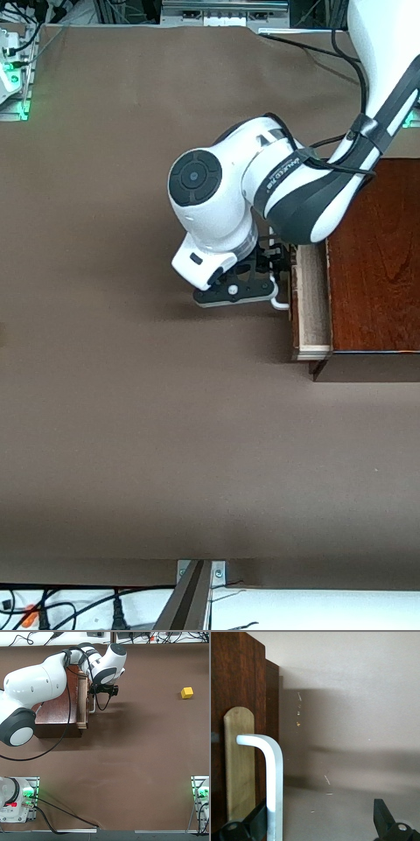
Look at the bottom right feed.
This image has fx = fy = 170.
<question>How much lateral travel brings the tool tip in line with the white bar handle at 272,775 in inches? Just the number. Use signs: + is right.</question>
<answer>-1.4</answer>
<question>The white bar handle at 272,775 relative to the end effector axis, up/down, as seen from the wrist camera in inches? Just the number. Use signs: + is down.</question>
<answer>-1.5</answer>
